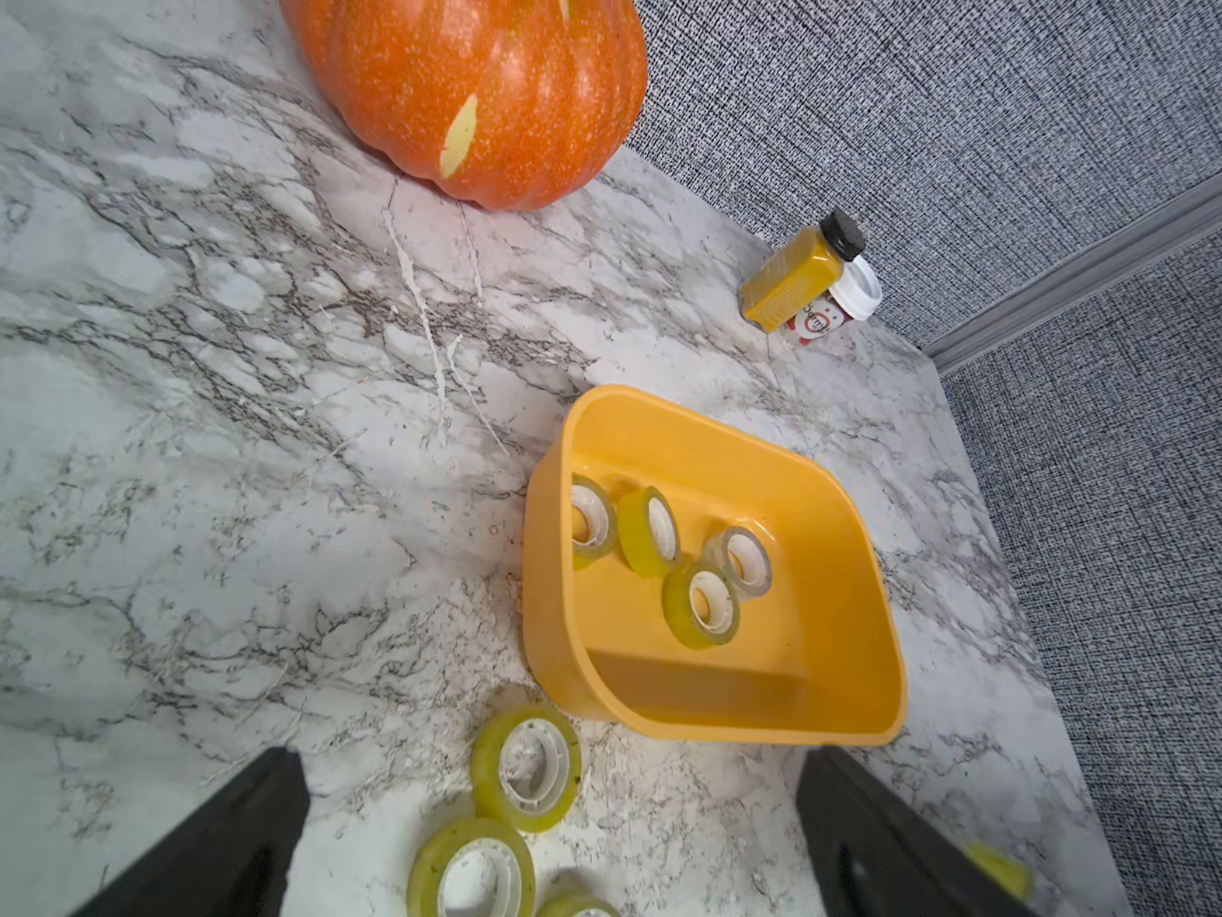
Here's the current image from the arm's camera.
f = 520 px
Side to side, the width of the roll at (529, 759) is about two inches.
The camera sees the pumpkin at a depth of eleven inches.
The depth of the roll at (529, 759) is nine inches.
